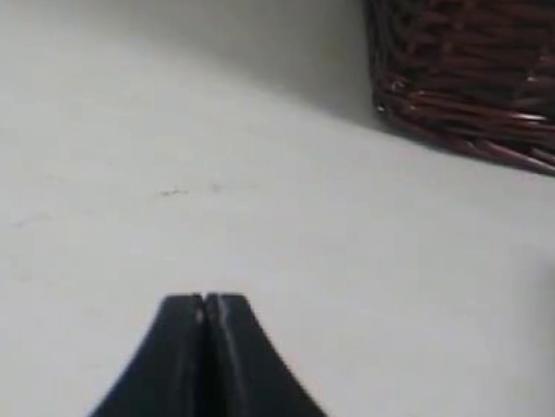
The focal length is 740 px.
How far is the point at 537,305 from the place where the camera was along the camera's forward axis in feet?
1.30

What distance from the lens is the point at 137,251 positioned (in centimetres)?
34.0

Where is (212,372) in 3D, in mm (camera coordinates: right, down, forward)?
(-8, 21, 96)

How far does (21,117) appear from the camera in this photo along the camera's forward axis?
381 mm

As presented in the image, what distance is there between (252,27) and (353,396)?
0.961 ft

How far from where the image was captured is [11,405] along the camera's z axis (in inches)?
10.60

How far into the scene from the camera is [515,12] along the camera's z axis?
40.9cm

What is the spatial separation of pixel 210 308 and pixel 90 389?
0.19 m

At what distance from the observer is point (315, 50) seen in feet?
1.72

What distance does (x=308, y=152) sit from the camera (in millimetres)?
434

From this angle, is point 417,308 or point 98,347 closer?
point 98,347

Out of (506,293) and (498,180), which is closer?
(506,293)

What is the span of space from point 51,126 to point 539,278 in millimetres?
270

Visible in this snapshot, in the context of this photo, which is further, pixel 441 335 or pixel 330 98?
pixel 330 98

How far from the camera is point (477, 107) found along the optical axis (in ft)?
1.48

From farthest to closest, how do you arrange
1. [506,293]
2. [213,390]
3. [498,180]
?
1. [498,180]
2. [506,293]
3. [213,390]

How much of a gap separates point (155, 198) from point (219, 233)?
0.122 ft

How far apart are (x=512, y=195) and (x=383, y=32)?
0.451 ft

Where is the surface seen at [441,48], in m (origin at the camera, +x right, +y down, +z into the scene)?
(0.093, -0.091, 0.429)

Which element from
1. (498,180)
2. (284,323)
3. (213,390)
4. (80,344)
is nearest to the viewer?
(213,390)

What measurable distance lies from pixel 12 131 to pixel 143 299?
123 mm

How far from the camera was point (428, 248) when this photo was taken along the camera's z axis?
40.4 cm

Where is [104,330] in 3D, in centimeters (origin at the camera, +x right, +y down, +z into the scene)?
(-7.1, 5.0, 30.4)
